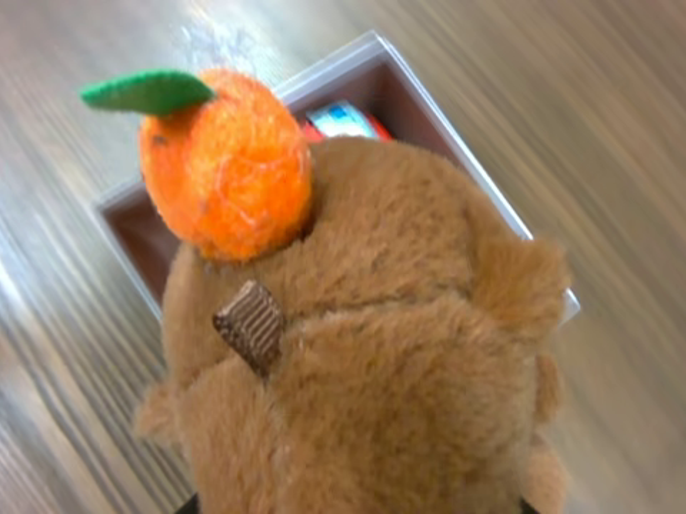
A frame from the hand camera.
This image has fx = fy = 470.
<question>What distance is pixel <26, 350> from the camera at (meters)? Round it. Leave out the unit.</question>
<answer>0.32</answer>
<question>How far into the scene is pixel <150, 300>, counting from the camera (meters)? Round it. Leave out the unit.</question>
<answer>0.25</answer>
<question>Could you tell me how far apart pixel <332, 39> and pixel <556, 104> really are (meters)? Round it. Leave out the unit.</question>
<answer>0.19</answer>
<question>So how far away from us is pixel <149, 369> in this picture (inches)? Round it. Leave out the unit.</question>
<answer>13</answer>
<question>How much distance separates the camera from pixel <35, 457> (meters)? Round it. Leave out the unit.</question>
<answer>0.31</answer>
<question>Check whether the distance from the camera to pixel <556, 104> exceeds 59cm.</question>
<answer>No.</answer>
